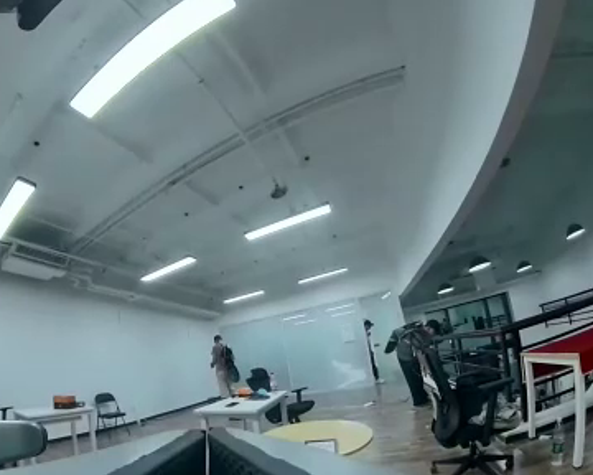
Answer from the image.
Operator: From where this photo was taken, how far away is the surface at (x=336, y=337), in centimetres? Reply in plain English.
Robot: The distance from the camera to the surface at (x=336, y=337) is 643.8 centimetres.
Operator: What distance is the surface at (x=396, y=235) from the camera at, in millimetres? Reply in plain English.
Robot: Along the camera's viewing axis, the surface at (x=396, y=235) is 5534 millimetres out.
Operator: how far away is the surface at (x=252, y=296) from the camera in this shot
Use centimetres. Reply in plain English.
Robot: The range from the camera to the surface at (x=252, y=296) is 690.8 centimetres.
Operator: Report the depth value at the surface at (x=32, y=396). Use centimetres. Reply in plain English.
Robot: From the viewpoint of this photo, the surface at (x=32, y=396) is 181.1 centimetres away.
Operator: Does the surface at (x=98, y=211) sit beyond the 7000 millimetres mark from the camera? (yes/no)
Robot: No.
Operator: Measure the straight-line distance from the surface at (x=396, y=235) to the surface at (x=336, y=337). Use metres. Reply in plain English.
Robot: Taking depth into account, the surface at (x=396, y=235) and the surface at (x=336, y=337) are 2.945 metres apart.
